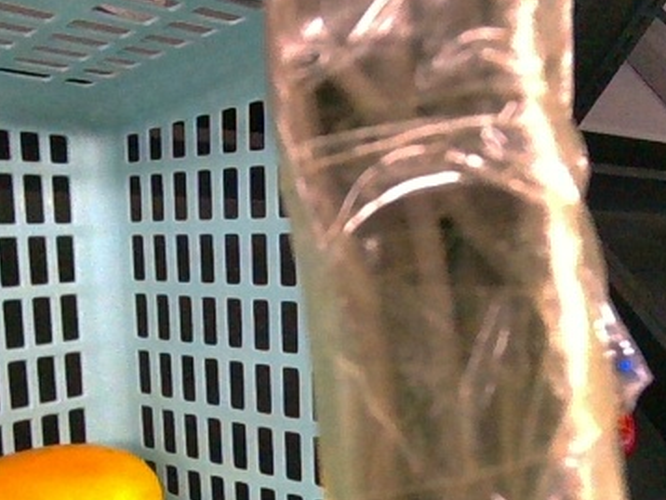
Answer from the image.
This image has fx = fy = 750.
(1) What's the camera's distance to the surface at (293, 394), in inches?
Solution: 11.3
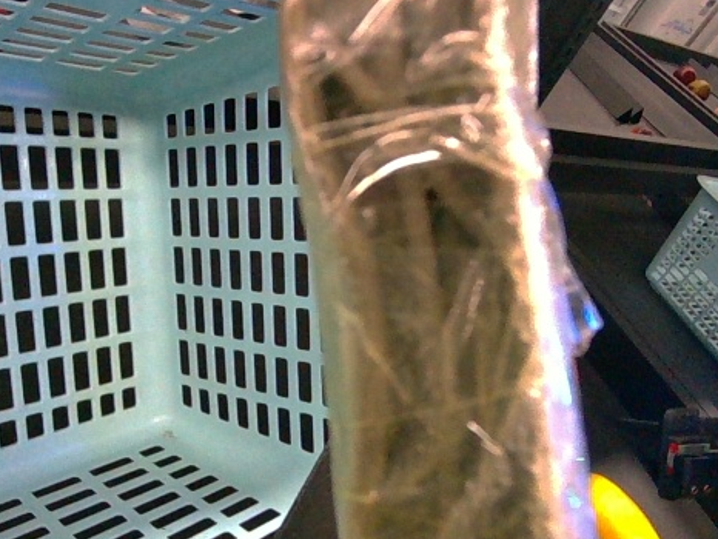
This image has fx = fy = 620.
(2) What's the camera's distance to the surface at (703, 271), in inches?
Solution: 42.4
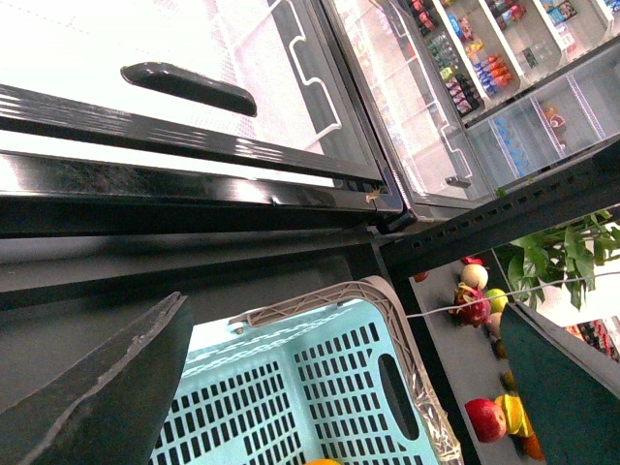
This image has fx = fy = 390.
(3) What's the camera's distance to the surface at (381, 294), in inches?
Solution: 11.9
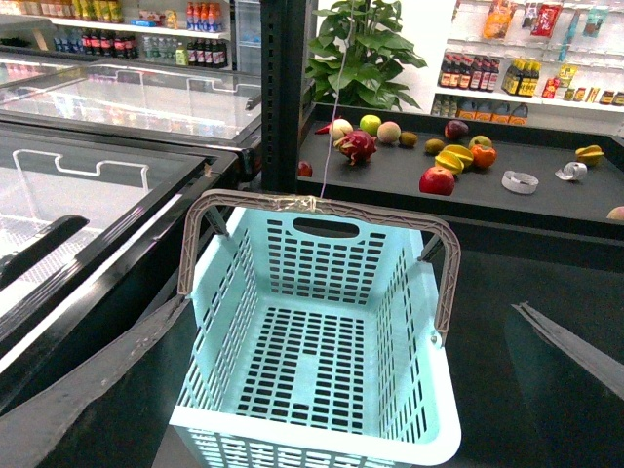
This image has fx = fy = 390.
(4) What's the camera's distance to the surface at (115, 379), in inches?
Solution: 2.7
